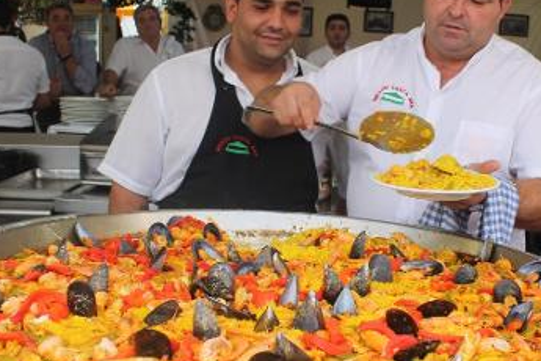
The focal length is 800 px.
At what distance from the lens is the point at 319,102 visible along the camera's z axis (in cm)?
256

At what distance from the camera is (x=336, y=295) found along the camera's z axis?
5.88 feet

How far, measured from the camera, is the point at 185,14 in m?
16.1

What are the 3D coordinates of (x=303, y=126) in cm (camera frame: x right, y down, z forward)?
(10, -17, 251)

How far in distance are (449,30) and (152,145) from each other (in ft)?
3.85

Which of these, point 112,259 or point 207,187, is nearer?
point 112,259

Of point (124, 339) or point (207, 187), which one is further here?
point (207, 187)

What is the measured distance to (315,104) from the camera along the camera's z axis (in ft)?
8.33

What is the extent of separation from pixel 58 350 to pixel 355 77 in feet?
6.08

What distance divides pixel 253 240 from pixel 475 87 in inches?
40.8

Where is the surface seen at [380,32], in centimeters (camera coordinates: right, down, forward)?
(275, -370, 1985)

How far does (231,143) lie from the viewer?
2.99 m

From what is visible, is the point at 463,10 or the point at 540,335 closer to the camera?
the point at 540,335

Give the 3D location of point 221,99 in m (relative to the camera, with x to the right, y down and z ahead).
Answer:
(-0.18, -0.30, 3.01)

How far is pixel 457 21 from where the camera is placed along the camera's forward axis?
266cm

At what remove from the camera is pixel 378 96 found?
2945 mm

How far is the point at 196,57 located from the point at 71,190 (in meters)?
1.82

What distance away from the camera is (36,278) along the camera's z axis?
1.85 metres

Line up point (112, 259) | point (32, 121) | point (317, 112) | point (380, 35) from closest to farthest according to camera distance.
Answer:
point (112, 259)
point (317, 112)
point (32, 121)
point (380, 35)

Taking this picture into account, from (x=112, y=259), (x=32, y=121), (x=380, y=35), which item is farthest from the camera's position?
(x=380, y=35)

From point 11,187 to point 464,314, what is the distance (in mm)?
3533

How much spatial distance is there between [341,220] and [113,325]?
92 centimetres

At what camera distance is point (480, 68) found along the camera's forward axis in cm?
281
